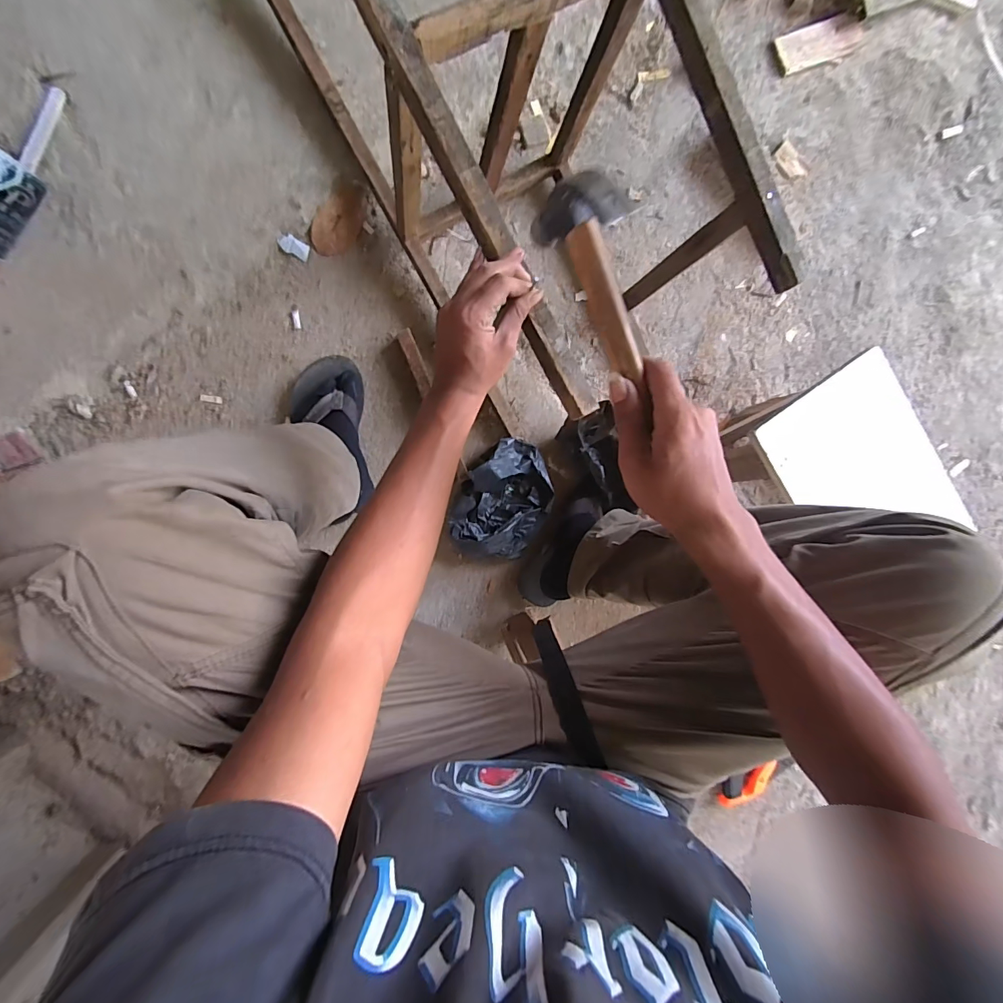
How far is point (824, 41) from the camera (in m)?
0.770
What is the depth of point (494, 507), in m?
0.691
